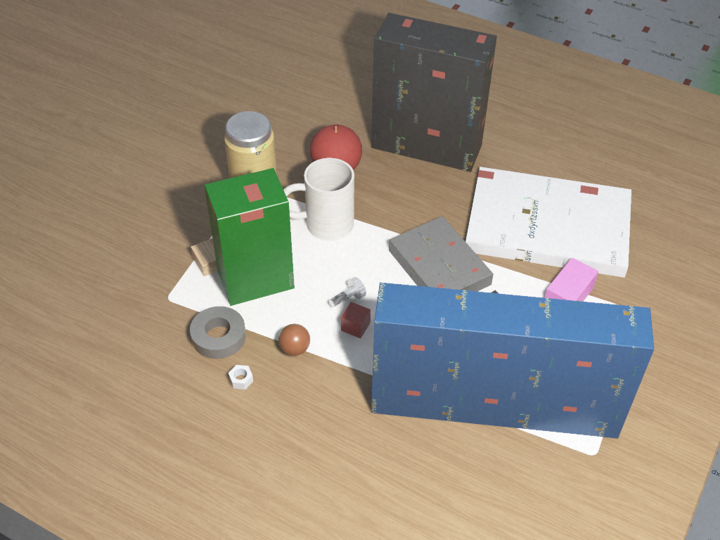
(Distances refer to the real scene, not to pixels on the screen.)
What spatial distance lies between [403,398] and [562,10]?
80.51 inches

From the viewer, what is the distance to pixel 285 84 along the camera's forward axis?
1562 mm

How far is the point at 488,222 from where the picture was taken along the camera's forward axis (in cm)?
134.1

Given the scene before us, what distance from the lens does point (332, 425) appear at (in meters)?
1.155

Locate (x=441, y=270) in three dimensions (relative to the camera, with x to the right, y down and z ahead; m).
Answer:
(0.106, 0.000, 1.280)

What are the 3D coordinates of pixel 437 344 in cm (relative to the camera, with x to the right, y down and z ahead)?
(8.3, 7.9, 104.6)

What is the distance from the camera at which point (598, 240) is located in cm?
132.0

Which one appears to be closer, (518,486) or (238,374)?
(518,486)

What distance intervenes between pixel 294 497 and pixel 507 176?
57.1cm

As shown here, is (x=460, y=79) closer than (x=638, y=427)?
No

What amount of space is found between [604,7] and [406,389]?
6.896 feet

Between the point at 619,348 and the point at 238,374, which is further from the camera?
the point at 238,374

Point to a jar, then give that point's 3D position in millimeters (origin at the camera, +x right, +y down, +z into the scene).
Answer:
[249,143], at (-147, -168, 1301)

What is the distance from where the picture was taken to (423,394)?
1122mm

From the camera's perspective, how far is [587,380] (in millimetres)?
1064

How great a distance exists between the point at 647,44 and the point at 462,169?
1575 mm

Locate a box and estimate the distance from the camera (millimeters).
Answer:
[508, 359], 1052 millimeters

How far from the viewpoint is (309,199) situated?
130.1cm

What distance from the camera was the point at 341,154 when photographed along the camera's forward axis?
1.377 meters
